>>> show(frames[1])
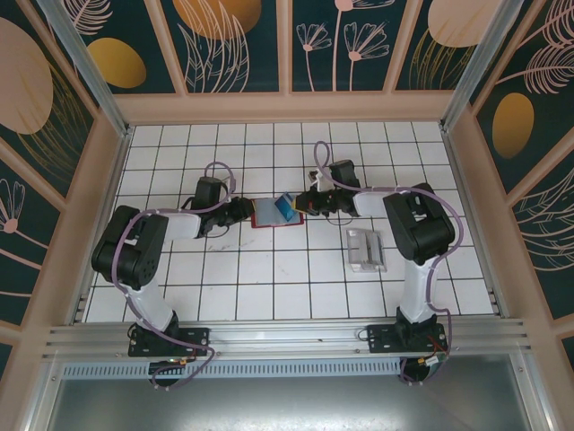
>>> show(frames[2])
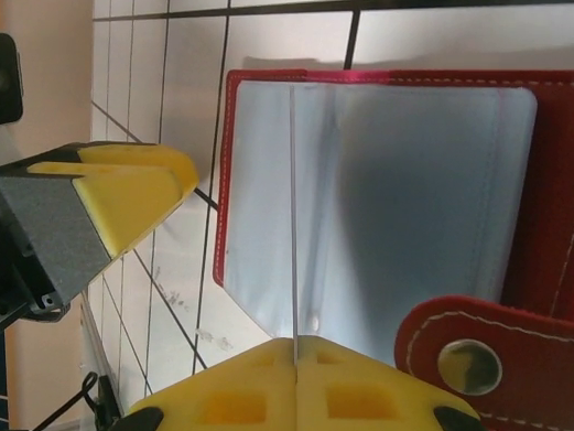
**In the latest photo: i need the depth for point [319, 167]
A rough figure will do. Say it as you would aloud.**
fourteen centimetres

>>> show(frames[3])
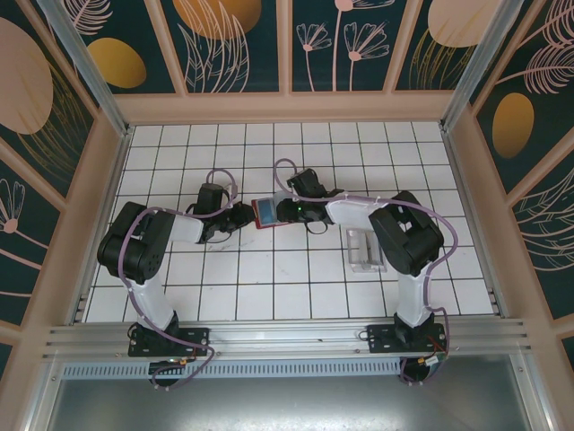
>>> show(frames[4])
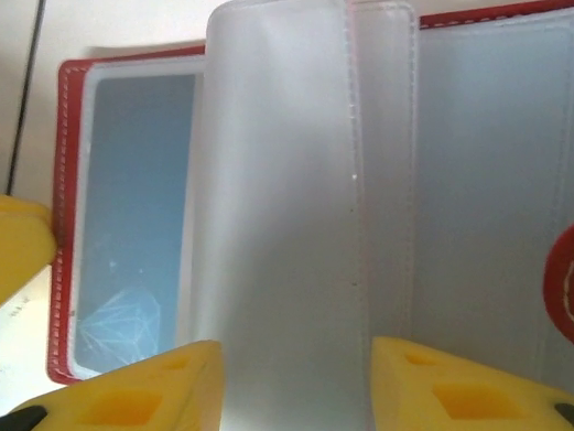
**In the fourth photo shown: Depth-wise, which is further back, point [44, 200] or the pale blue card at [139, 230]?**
point [44, 200]

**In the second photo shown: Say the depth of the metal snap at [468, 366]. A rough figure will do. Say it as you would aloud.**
eight centimetres

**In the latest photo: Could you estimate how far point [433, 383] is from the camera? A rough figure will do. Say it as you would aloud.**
seven centimetres

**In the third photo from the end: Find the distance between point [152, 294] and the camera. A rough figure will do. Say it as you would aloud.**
thirty-six centimetres

